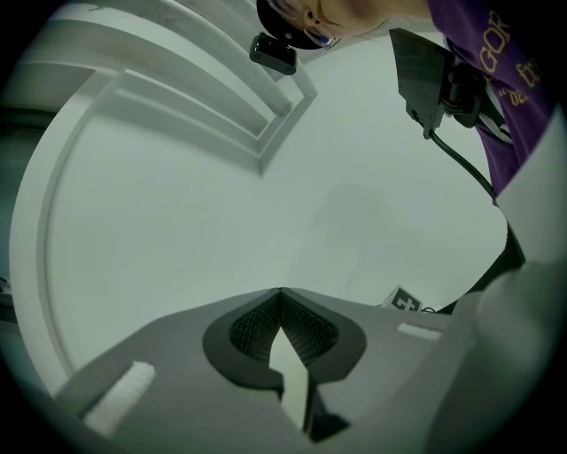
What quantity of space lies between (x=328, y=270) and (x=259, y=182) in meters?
0.669

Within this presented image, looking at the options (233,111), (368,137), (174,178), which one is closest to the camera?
(174,178)

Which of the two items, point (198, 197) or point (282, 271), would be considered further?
point (282, 271)

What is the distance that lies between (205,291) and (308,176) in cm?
69.0

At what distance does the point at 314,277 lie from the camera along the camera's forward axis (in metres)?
0.632

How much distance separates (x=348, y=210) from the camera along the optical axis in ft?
1.843

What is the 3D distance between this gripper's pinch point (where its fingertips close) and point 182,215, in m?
0.484

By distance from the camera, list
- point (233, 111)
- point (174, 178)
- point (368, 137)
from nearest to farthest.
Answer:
point (174, 178), point (368, 137), point (233, 111)

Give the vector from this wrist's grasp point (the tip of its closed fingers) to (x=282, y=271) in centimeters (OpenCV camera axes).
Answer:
(-1.4, 20.1, 62.2)

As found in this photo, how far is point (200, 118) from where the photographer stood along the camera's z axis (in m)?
0.521

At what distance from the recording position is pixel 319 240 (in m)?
0.629

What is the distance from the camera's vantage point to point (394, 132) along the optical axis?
16.93 inches

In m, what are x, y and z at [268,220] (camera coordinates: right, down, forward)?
(-0.086, -0.038, 0.794)

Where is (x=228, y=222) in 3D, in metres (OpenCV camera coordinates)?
(-0.250, -0.021, 0.581)

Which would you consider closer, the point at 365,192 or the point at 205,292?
the point at 205,292

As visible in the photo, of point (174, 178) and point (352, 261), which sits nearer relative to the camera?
point (174, 178)

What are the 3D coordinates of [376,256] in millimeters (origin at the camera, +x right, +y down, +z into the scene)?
(389, 125, 483)

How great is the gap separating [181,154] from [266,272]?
0.696 meters

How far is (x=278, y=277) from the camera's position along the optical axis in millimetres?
743

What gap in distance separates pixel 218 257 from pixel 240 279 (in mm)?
143

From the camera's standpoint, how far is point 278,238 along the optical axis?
0.753 meters

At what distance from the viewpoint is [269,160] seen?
0.813m

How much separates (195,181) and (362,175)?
72.2 cm

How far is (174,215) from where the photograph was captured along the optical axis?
385 millimetres

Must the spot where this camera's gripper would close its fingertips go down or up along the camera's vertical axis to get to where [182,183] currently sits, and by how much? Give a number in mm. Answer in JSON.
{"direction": "up", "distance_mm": 217}

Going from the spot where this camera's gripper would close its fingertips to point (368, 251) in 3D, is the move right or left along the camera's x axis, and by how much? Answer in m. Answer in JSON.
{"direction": "right", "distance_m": 0.354}

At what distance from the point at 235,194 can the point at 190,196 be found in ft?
0.787
